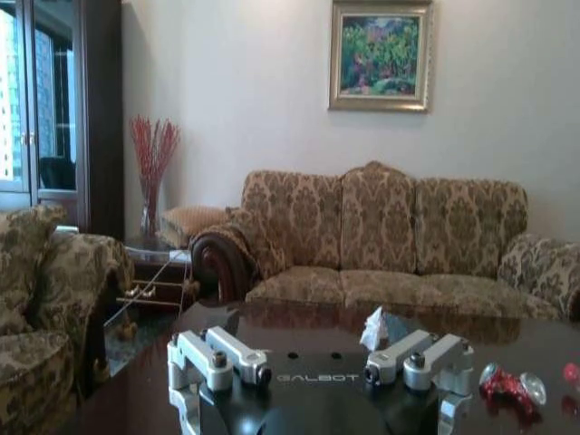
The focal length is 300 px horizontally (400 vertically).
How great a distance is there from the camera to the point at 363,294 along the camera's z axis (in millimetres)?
1500

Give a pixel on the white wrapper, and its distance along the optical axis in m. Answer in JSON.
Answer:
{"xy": [373, 330], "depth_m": 0.822}

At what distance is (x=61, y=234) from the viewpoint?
113.0 centimetres

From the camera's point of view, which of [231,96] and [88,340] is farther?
[231,96]

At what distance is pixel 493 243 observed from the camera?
6.400ft

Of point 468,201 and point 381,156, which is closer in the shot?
point 468,201

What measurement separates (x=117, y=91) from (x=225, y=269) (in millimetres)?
1733

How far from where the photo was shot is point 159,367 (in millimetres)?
707

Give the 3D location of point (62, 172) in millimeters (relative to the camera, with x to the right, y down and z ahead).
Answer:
(-1784, -289, 2238)

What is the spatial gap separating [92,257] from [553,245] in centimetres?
231.3

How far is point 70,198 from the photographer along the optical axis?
2.201 m

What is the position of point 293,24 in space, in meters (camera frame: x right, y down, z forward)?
(-0.004, -1.209, 2.384)

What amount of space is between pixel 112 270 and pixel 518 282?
7.054ft

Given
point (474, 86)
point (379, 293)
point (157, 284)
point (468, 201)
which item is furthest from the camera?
point (474, 86)

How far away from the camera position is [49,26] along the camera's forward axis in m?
2.152

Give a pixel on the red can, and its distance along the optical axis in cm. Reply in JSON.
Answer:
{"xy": [504, 386], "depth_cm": 64.1}

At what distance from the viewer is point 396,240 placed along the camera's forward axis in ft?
6.711

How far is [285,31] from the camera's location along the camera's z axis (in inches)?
94.20

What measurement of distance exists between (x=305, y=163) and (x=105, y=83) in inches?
65.84
